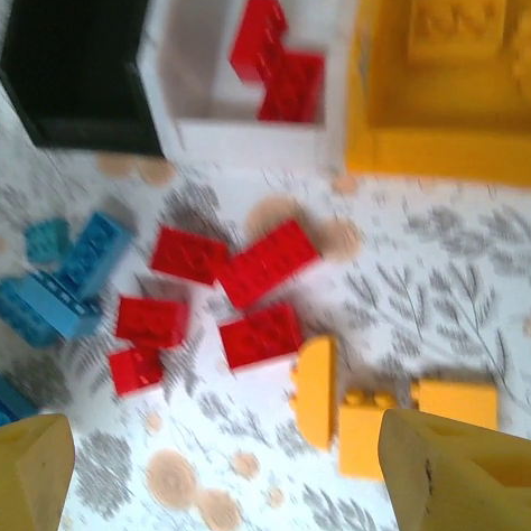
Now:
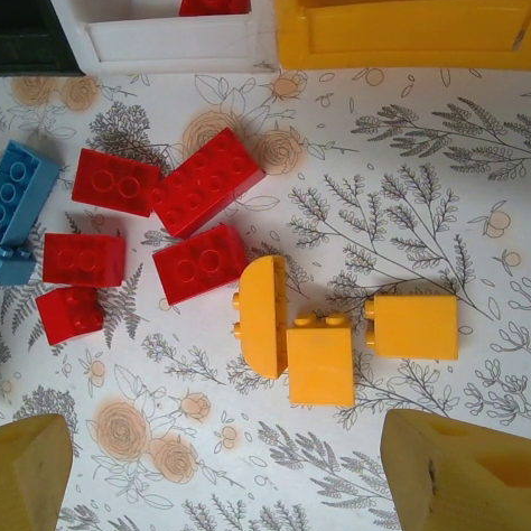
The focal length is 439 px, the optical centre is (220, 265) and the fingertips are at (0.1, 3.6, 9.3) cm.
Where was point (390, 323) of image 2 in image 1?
[434, 406]
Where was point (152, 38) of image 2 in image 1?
[233, 137]
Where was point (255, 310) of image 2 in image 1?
[311, 385]
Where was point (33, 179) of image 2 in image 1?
[110, 245]
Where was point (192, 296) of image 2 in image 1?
[251, 364]
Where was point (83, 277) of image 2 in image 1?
[151, 337]
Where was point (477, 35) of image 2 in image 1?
[524, 165]
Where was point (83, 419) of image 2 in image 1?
[137, 467]
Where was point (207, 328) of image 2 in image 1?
[260, 393]
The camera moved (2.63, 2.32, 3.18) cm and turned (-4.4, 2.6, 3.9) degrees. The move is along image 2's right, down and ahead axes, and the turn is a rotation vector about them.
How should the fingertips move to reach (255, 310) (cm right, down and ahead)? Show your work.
In image 1: (311, 385)
Lens distortion: small
Without the rotation = (311, 385) rotated by (4.4, -2.6, -3.9) degrees = (296, 343)
Disparity in x = 296 − 255 = 41 px
Pixels from centre = 296 − 220 = 76 px
Depth = (focal length × move right − pixels from centre × move ahead) ÷ disparity = (439 × 2.63 − 76 × 3.18) ÷ 41 = (1154.57 − 241.68) ÷ 41 = 912.89 ÷ 41 = 22.3 cm
Right of the camera = (x − centre x) × depth ÷ focal length = (255 − 220) × 22.3 ÷ 439 = 1.8 cm
Down from the camera = (y − centre y) × depth ÷ focal length = (310 − 265) × 22.3 ÷ 439 = 2.3 cm
Offset = (right, down, depth) − fingertips = (1.8, 2.3, 22.3) − (0.1, 3.6, 9.3) = (1.7, -1.3, 13.0) cm
Is that point where the fingertips would close? no
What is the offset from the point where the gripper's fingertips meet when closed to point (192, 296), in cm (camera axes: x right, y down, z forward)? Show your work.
In image 1: (251, 364)
Lens distortion: small
Without the rotation = (251, 364) rotated by (4.4, -2.6, -3.9) degrees = (236, 327)
Disparity in x = 236 − 192 = 44 px
Pixels from centre = 236 − 220 = 16 px
Depth = (focal length × move right − pixels from centre × move ahead) ÷ disparity = (439 × 2.63 − 16 × 3.18) ÷ 44 = (1154.57 − 50.88) ÷ 44 = 1103.69 ÷ 44 = 25.1 cm
Right of the camera = (x − centre x) × depth ÷ focal length = (192 − 220) × 25.1 ÷ 439 = -1.6 cm
Down from the camera = (y − centre y) × depth ÷ focal length = (296 − 265) × 25.1 ÷ 439 = 1.8 cm
Offset = (right, down, depth) − fingertips = (-1.6, 1.8, 25.1) − (0.1, 3.6, 9.3) = (-1.7, -1.8, 15.8) cm
Is that point where the fingertips would close? no
